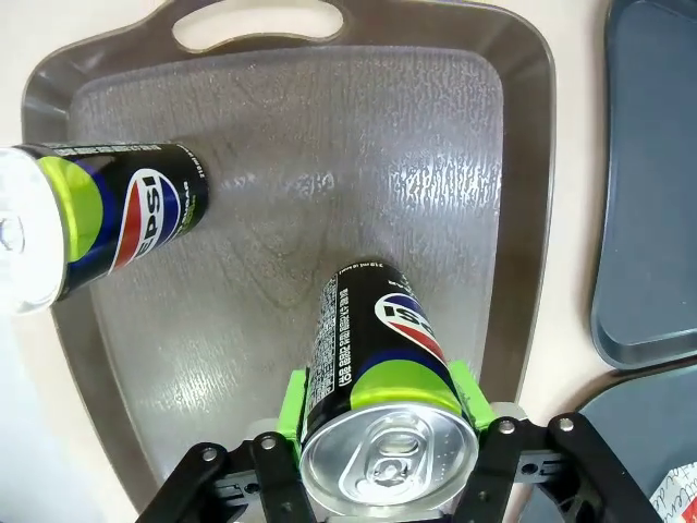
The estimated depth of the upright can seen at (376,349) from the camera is 11.7 centimeters.
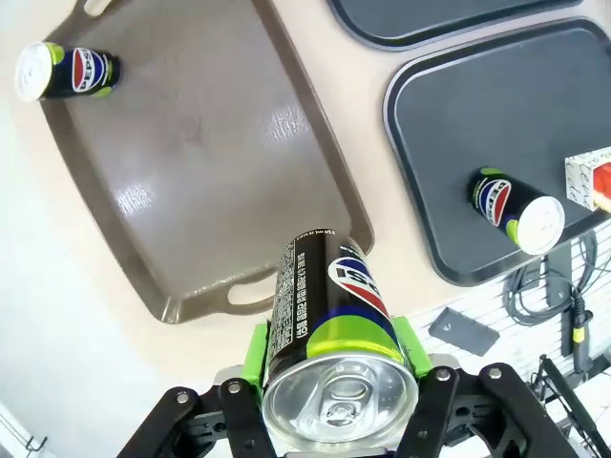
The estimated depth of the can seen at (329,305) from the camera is 11.6 centimeters.
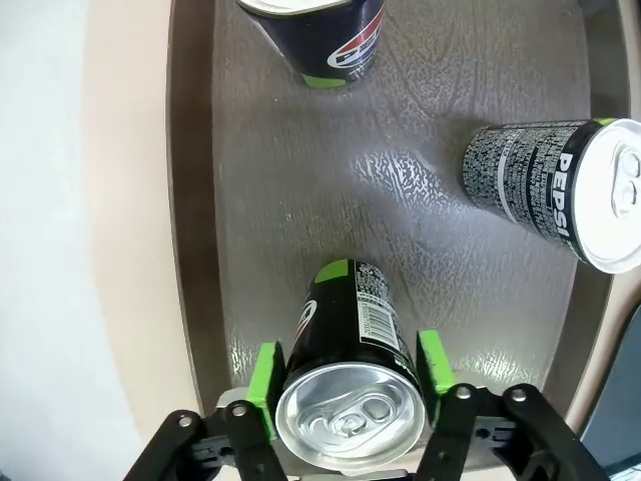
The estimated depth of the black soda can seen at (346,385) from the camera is 11.2 centimeters.
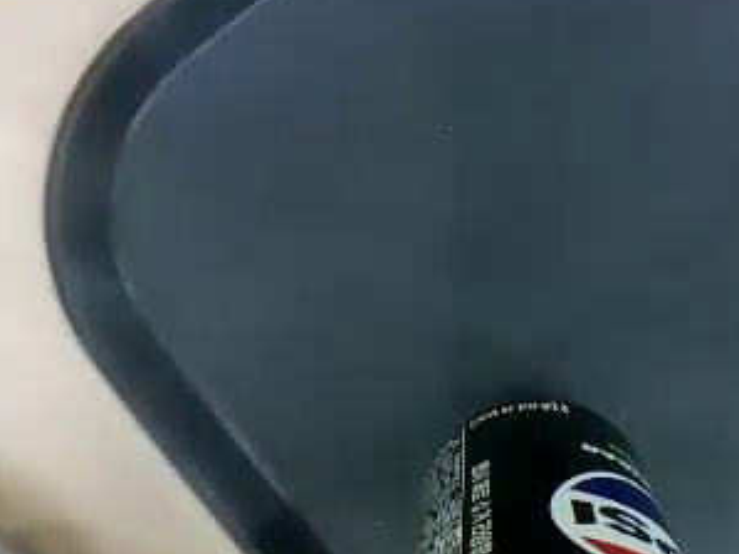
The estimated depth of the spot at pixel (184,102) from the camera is 21.7 centimeters.
